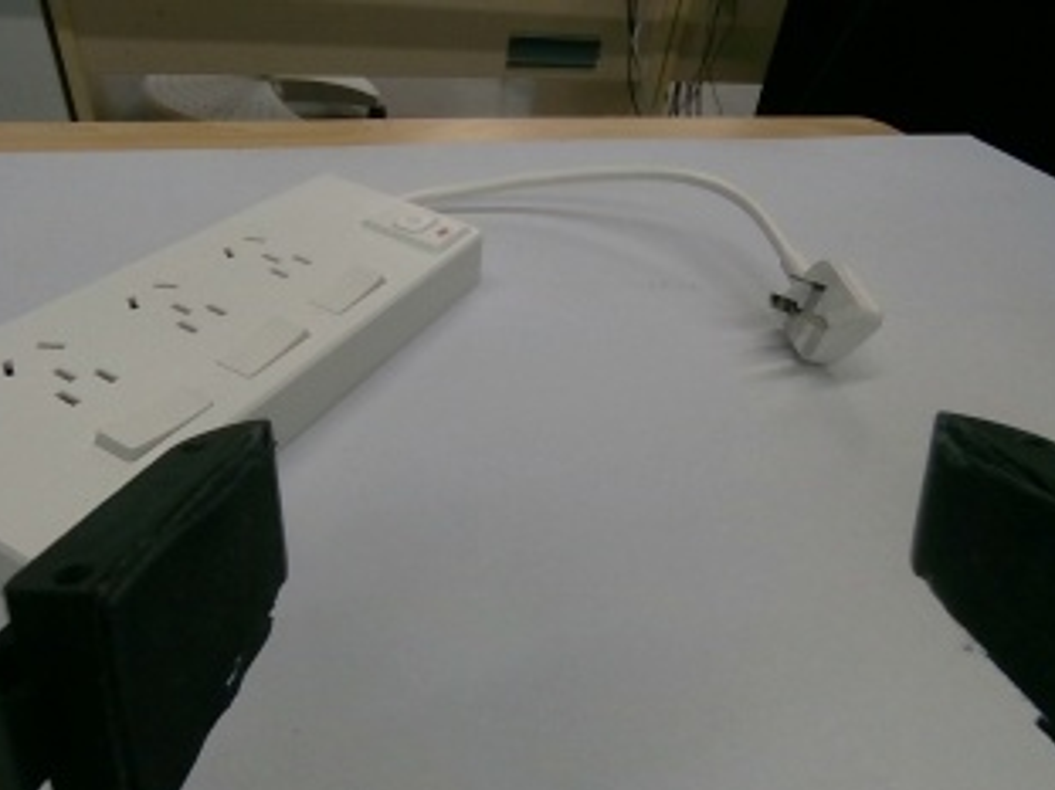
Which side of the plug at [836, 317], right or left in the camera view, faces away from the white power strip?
right
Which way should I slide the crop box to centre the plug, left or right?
right
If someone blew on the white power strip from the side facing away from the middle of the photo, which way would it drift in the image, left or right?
right
